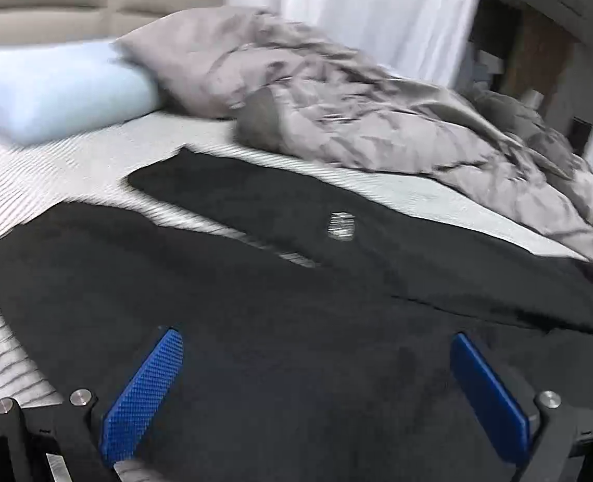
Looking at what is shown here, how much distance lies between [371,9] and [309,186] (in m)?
1.898

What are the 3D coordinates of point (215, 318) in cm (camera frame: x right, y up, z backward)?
(-5.6, -5.3, -21.3)

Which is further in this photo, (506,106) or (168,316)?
(506,106)

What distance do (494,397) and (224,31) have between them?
97.9cm

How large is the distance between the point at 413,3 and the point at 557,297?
6.659 ft

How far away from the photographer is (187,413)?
0.149 meters

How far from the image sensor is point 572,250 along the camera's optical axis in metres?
0.627

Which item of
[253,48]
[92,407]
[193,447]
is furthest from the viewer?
[253,48]

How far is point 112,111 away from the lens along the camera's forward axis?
56.8 centimetres

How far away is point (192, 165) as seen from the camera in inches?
18.57

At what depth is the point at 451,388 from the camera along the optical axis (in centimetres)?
20.0

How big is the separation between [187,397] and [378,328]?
15.5cm

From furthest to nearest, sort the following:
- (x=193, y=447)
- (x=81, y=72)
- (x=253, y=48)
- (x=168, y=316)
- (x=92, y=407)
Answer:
(x=253, y=48), (x=81, y=72), (x=168, y=316), (x=193, y=447), (x=92, y=407)

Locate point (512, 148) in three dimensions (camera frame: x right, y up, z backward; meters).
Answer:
(0.606, 0.264, -0.746)

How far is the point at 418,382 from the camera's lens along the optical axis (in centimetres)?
20.4

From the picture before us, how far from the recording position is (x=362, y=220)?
0.433 meters

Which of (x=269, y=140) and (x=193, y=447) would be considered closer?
(x=193, y=447)

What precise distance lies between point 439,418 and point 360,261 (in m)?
0.195

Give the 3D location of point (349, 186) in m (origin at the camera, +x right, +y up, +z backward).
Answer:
(0.097, 0.100, -0.589)

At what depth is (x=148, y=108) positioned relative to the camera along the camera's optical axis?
2.243 ft

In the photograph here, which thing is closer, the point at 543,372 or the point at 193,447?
the point at 193,447

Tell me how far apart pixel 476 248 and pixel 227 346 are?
15.21 inches

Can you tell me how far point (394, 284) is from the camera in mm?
317
